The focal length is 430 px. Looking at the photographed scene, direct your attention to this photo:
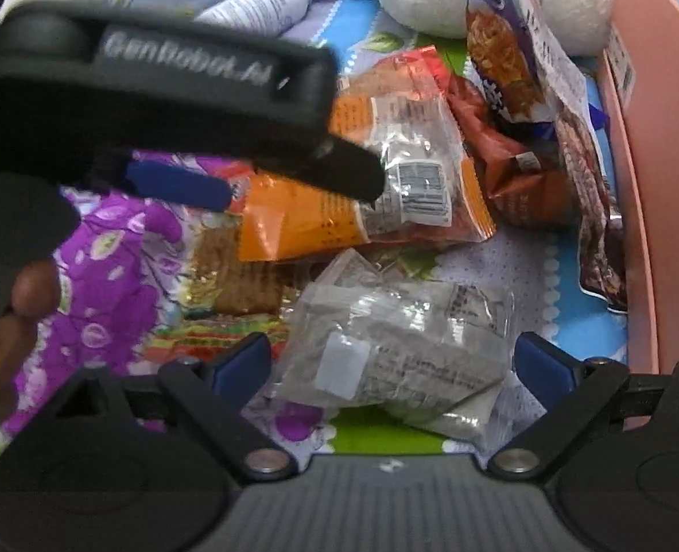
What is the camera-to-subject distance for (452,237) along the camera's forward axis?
187 mm

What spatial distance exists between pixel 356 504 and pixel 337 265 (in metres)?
0.13

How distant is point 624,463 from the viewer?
48 millimetres

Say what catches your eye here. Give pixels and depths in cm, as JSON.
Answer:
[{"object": "grey packet", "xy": [399, 346], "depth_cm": 14.9}]

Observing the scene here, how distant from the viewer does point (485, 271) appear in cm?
19.8

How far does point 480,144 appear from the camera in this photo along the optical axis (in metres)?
0.19

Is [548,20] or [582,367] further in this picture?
[548,20]

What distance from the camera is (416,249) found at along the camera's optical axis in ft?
0.66

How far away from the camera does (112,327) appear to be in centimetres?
20.9

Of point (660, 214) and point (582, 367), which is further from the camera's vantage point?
point (660, 214)

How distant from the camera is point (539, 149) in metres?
0.18

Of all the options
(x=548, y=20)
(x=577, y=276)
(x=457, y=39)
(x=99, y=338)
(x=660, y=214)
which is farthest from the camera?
(x=457, y=39)

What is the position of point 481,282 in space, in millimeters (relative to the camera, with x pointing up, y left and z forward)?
(-4, -67, 196)

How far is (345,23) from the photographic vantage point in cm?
36.3

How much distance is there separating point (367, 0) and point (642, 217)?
361mm

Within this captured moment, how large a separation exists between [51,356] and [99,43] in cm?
21.1

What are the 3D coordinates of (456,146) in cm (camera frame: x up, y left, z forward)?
(6.5, -5.8, 20.0)

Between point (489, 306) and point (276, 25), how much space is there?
34.5 cm
